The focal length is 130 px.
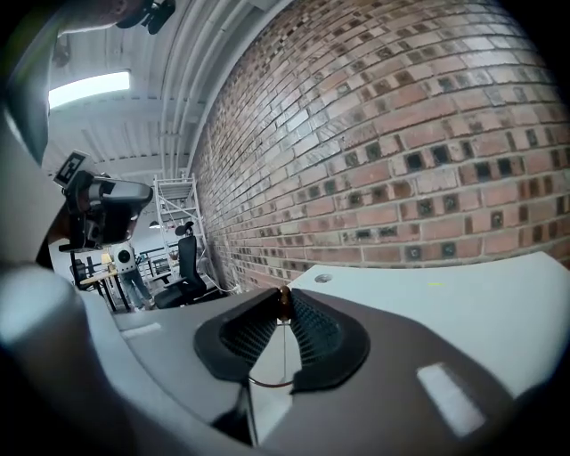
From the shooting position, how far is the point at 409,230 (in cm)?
28.8

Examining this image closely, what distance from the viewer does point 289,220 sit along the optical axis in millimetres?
597

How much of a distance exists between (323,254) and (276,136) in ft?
1.820

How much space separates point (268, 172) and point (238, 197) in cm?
37.2

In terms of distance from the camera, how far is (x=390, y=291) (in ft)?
0.828

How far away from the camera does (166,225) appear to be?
157.3 centimetres

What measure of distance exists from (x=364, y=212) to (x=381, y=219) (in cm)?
5.4

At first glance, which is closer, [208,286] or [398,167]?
[398,167]

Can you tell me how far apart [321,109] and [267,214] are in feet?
1.715

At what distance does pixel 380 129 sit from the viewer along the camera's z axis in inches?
11.04

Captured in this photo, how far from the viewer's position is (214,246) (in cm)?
164.1

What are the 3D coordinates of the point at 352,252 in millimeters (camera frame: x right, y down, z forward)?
(221, 92, 421)

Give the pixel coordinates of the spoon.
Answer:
(285, 344)

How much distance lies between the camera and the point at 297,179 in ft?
1.713

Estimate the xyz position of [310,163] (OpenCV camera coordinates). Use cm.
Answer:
(8.8, -22.8, 46.5)

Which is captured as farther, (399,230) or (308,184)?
(308,184)

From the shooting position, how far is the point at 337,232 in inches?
17.68

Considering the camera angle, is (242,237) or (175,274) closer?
(242,237)
